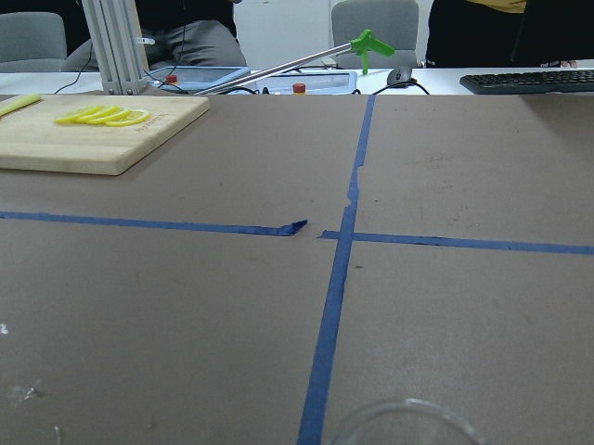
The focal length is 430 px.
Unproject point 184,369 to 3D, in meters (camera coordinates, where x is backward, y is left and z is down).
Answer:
(-0.222, 0.059, 0.077)

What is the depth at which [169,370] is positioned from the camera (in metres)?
0.222

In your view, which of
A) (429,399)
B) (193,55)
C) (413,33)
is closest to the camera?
(429,399)

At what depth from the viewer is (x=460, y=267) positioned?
0.937 ft

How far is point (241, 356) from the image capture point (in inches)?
8.98

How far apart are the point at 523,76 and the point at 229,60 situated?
902 millimetres

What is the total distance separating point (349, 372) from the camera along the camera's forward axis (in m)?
0.217

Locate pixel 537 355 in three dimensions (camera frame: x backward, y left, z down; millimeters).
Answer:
(-220, -123, 69)

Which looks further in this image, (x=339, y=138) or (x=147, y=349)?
(x=339, y=138)

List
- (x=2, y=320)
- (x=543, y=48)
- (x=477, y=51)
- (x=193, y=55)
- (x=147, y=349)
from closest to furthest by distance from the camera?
1. (x=147, y=349)
2. (x=2, y=320)
3. (x=543, y=48)
4. (x=477, y=51)
5. (x=193, y=55)

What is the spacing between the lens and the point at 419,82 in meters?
1.132

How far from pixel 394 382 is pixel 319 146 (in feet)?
1.059

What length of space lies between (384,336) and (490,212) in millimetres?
167

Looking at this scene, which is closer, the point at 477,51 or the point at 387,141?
the point at 387,141

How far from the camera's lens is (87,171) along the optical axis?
0.441 m

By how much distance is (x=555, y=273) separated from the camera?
27.6cm

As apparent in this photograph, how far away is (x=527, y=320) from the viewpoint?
241mm

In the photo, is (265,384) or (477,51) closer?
(265,384)

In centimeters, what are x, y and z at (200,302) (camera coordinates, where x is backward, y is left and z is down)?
(-26.7, 6.0, 5.1)

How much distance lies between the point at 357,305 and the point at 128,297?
145mm

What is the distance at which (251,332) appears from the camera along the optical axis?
9.57 inches

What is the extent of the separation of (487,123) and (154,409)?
48.8cm

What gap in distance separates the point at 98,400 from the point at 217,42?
1.501m
